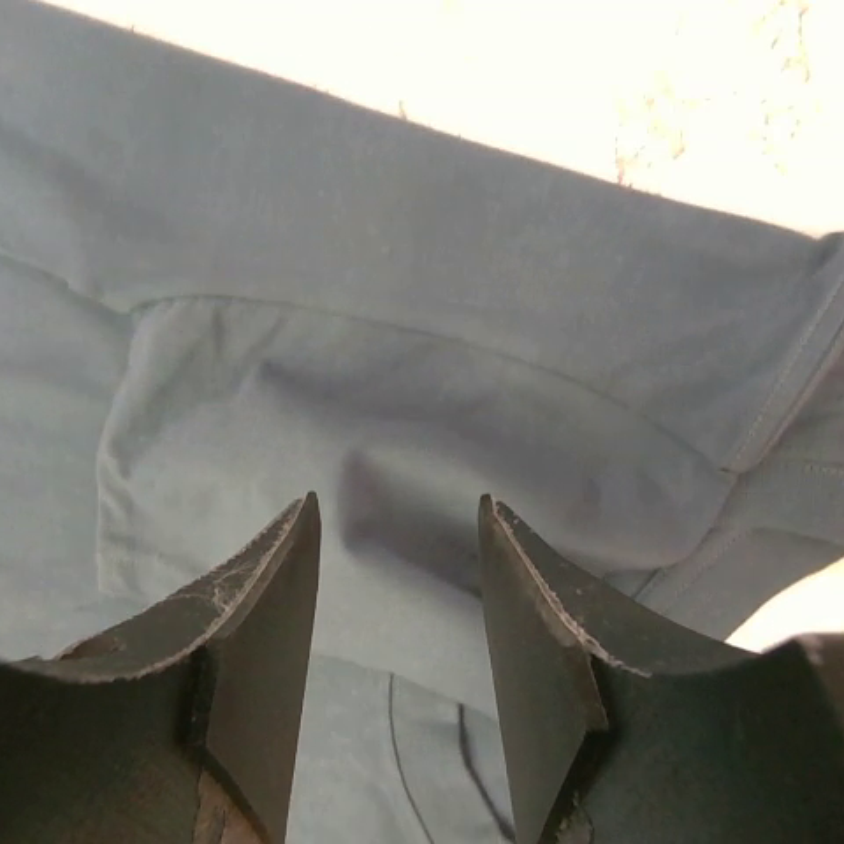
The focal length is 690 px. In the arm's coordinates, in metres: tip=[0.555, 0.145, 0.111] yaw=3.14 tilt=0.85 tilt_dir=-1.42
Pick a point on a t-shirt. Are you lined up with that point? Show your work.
T-shirt: at (285, 264)
Going straight down, the gripper lands at: (437, 482)
Error right in the image ≈ -0.056 m
Error up in the image ≈ 0.076 m
Image right, in the arm's axes = (cos(yaw), sin(yaw)) = (cos(3.14), sin(3.14)) = (-1.000, 0.002)
Image up, in the arm's axes = (-sin(yaw), cos(yaw)) = (-0.002, -1.000)
Move = error right * image right + error up * image up = -0.056 * (-1.000, 0.002) + 0.076 * (-0.002, -1.000) = (0.056, -0.076) m
Goal = tip + move = (0.555, 0.145) + (0.056, -0.076) = (0.611, 0.069) m
Distance to move = sqrt(0.056^2 + (-0.076)^2) = 0.094 m
Lined up (within 0.02 m)? 0.094 >= 0.02, so no
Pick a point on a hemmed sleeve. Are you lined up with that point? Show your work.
Hemmed sleeve: at (830, 387)
Going straight down, the gripper lands at: (437, 482)
Error right in the image ≈ 0.124 m
Error up in the image ≈ 0.029 m
Image right, in the arm's axes = (cos(yaw), sin(yaw)) = (cos(3.14), sin(3.14)) = (-1.000, 0.002)
Image up, in the arm's axes = (-sin(yaw), cos(yaw)) = (-0.002, -1.000)
Move = error right * image right + error up * image up = 0.124 * (-1.000, 0.002) + 0.029 * (-0.002, -1.000) = (-0.124, -0.029) m
Goal = tip + move = (0.555, 0.145) + (-0.124, -0.029) = (0.431, 0.116) m
Distance to move = sqrt((-0.124)^2 + (-0.029)^2) = 0.127 m
Lined up (within 0.02 m)? 0.127 >= 0.02, so no
